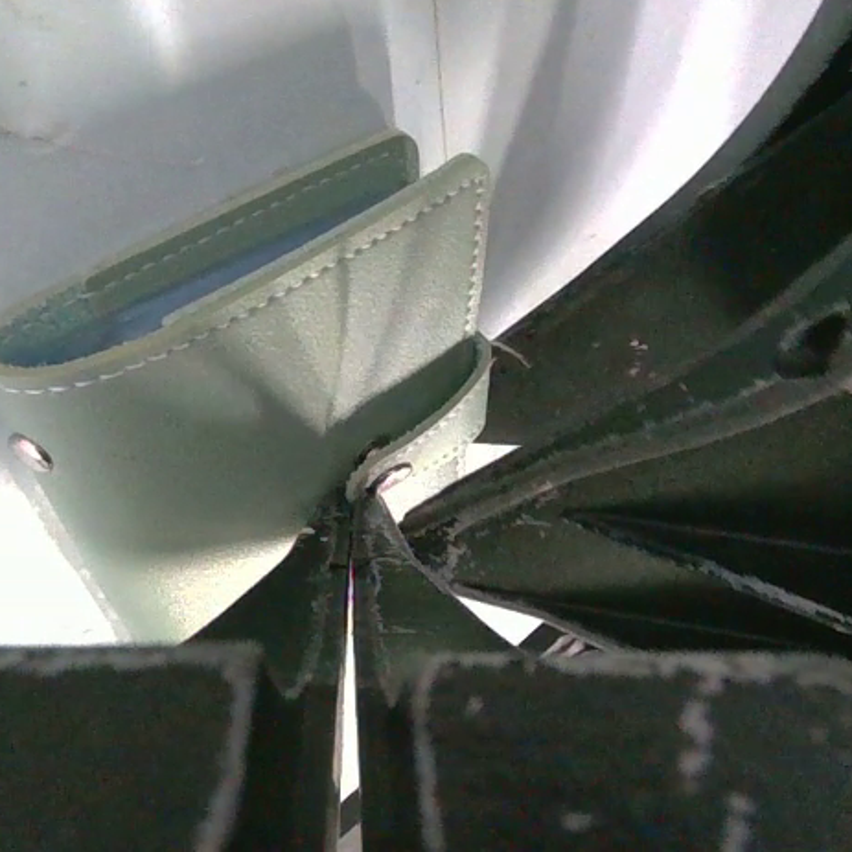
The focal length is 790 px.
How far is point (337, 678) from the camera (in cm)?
6.9
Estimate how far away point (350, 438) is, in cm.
14.0
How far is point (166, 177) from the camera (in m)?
0.108
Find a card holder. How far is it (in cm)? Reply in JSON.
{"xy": [207, 374], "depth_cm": 10.9}
